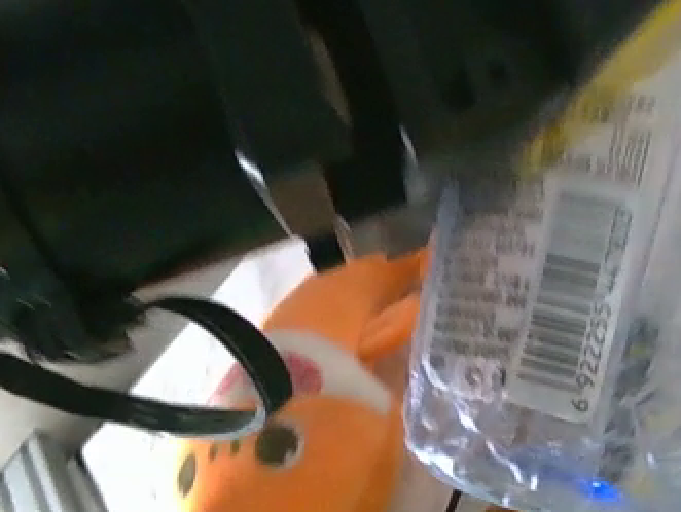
### Distance of the orange toy seen at column 291, row 443 from the lens? Answer in a sentence.
The orange toy seen at column 291, row 443 sits about 35.6 centimeters away.

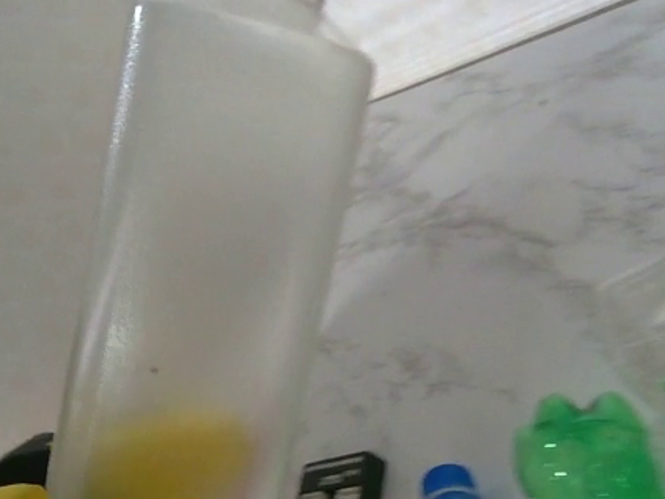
### Distance of the frosted bottle seen at column 214, row 262 from the lens? Answer in a sentence.
The frosted bottle seen at column 214, row 262 sits about 13.9 centimeters away.

